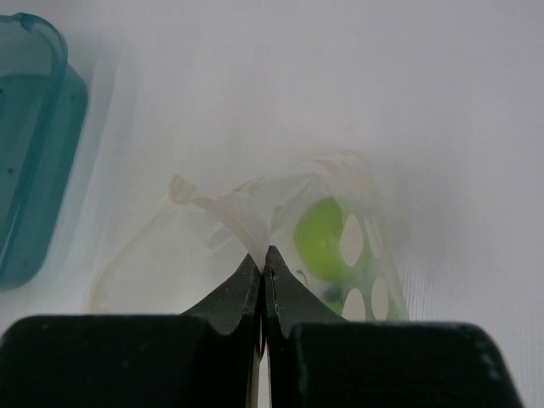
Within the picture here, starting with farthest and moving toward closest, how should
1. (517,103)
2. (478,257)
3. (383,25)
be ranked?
(383,25), (517,103), (478,257)

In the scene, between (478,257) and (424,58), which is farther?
(424,58)

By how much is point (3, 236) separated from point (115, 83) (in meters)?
0.241

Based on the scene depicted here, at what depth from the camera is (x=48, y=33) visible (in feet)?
1.288

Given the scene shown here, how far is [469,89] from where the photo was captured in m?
0.373

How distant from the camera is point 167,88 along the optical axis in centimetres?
44.3

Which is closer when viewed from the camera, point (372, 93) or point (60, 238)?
point (372, 93)

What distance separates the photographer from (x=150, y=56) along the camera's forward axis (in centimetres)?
45.9

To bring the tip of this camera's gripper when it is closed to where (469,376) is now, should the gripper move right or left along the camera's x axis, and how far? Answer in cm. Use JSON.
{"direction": "right", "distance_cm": 2.2}

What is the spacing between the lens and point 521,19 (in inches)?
14.90

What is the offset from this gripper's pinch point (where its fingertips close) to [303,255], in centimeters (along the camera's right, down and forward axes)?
(3.8, 3.2, 20.7)

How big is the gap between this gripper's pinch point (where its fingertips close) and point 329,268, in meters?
0.214

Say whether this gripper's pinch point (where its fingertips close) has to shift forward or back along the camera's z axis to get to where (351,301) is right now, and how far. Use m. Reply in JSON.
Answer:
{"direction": "forward", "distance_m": 0.192}

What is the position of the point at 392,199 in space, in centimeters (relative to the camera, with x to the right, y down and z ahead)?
(13.1, -0.8, 36.3)

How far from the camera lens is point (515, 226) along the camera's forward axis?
13.25 inches

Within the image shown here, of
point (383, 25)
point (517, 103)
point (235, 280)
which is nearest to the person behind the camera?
point (235, 280)

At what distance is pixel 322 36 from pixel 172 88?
0.207 meters

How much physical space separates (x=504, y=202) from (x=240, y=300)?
36.0cm

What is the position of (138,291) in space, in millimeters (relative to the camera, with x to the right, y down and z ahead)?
(-159, 101, 394)

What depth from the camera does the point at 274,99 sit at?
412mm

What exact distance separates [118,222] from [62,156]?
117mm

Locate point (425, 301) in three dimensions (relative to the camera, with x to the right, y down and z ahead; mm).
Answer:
(157, 96, 338)

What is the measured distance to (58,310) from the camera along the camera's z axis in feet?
1.333

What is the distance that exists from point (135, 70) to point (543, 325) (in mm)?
560

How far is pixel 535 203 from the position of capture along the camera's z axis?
338 mm

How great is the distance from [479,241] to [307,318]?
0.336m
